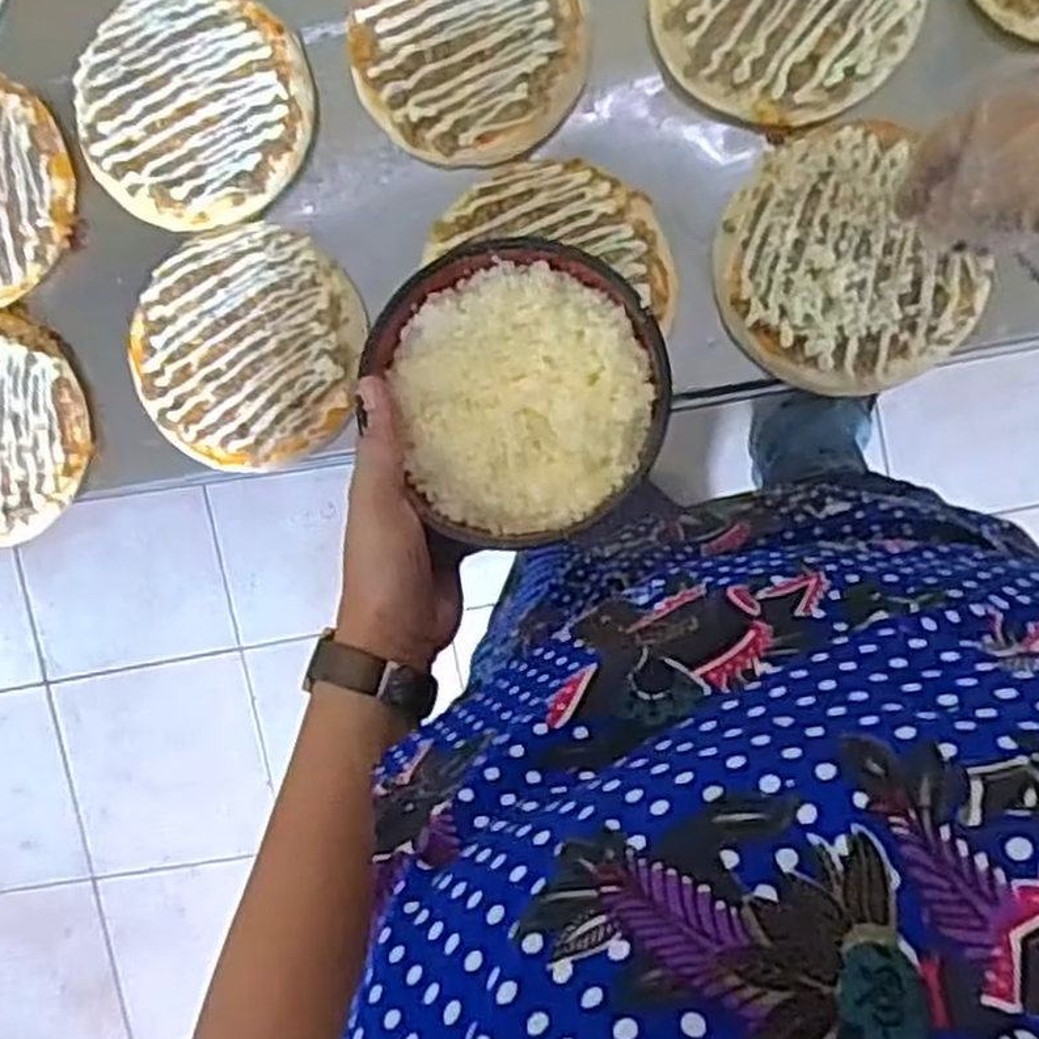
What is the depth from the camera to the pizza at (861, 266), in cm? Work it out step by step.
Edges: (712, 261), (995, 263)
Actual span across the line of sight ~ 16.2 cm
Span in pixels = sqrt((995 - 712)**2 + (263 - 261)**2) = 283 px
Focal length ~ 990 px
Depth = focal length * actual span / span in pixels = 990 * 16.2 / 283 = 56.7 cm
